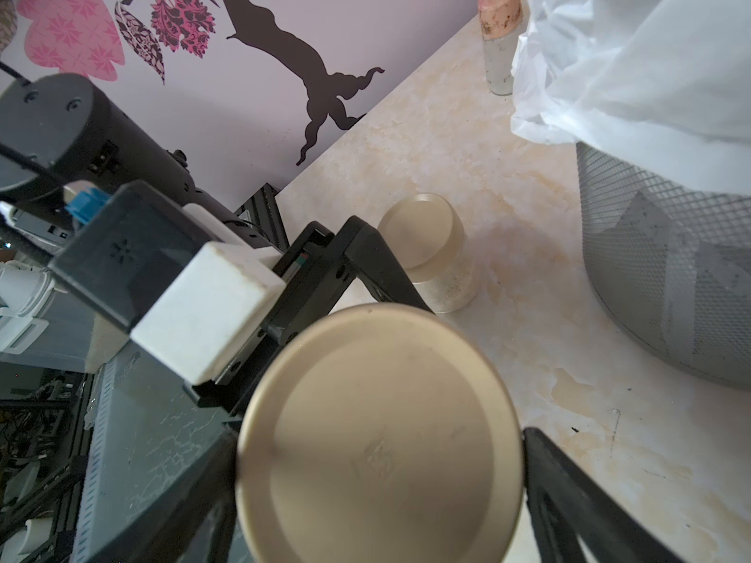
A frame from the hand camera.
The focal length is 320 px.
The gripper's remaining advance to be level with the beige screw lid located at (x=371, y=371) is 8 mm.
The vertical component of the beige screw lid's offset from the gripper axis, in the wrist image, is 22 mm up.
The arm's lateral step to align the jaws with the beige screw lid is 4 mm left.
